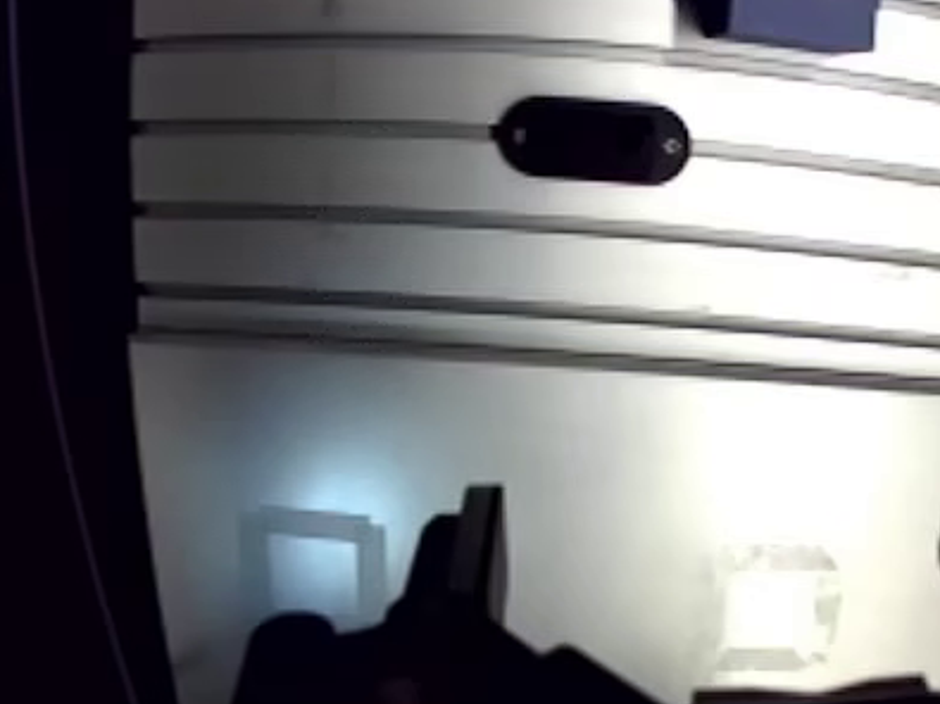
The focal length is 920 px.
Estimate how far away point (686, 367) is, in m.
0.532
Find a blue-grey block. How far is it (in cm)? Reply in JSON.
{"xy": [755, 3], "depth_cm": 40.1}
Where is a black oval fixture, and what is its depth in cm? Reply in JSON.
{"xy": [591, 139], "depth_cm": 47.7}
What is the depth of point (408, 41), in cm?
47.8
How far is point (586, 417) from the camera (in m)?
0.534
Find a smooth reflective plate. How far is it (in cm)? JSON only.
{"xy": [515, 453], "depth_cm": 54.1}
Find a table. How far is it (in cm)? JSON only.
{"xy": [515, 274], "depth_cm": 51.7}
